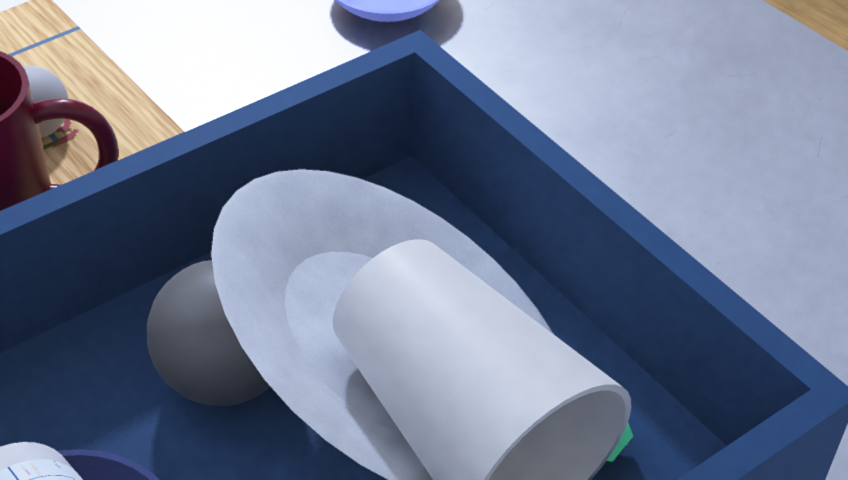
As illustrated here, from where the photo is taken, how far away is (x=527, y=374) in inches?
20.62

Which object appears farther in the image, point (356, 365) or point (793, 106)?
point (793, 106)

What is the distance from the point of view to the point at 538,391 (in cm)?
51.7

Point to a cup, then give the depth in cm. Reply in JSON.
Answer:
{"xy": [475, 373], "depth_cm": 52.9}

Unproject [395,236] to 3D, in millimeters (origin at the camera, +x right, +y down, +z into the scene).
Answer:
(-14, -2, 684)

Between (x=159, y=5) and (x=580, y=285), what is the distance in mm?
346

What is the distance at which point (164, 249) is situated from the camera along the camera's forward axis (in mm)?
702

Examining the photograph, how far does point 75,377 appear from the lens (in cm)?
66.5

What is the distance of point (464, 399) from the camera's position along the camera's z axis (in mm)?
526

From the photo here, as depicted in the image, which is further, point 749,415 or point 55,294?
point 55,294

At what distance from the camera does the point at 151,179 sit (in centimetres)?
66.7

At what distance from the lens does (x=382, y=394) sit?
1.845 feet

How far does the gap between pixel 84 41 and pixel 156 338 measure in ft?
0.956

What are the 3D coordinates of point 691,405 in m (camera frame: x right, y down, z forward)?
(0.125, 0.077, 0.658)

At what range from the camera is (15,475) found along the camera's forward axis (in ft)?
1.801

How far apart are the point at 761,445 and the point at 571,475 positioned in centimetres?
7.7

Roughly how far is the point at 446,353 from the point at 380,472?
0.055m

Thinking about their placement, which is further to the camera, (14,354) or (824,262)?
(824,262)
